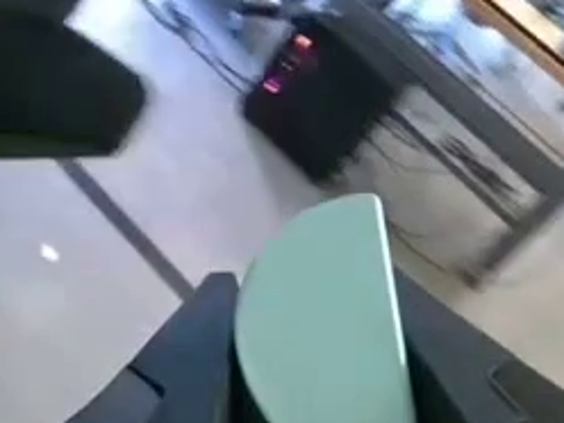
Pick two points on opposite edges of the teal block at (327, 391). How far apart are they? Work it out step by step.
True span ≈ 1.6 cm
Edges: (247, 405), (407, 379)
Span in the image = √((407 - 247)² + (405 - 379)²) = 162 px
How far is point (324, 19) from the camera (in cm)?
289.2
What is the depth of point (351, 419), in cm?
7.3
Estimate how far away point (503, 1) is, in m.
2.819
